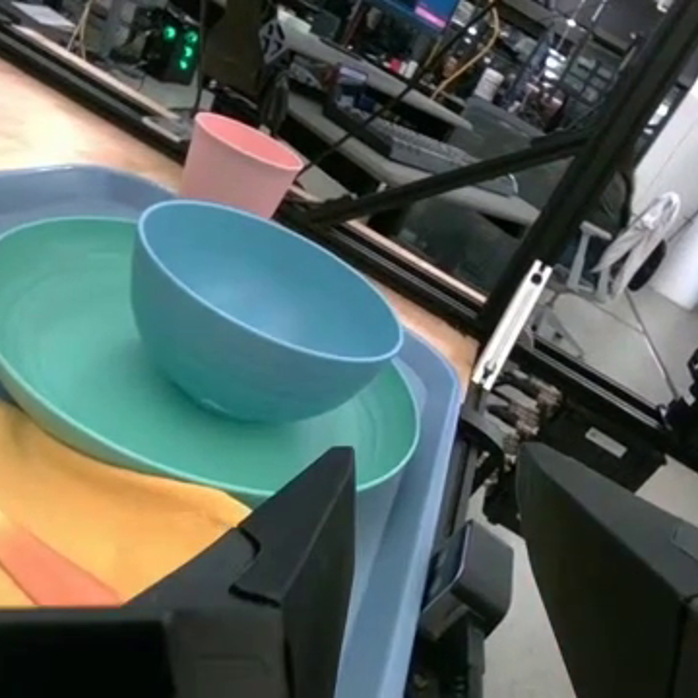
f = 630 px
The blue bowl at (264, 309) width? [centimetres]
About 12 cm, judging by the image.
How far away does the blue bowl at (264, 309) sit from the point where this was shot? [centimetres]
About 39 cm.
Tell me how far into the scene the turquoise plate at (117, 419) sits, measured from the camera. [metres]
Close to 0.30 m.
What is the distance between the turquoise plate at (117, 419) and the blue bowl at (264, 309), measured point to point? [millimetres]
It comes to 123 mm.
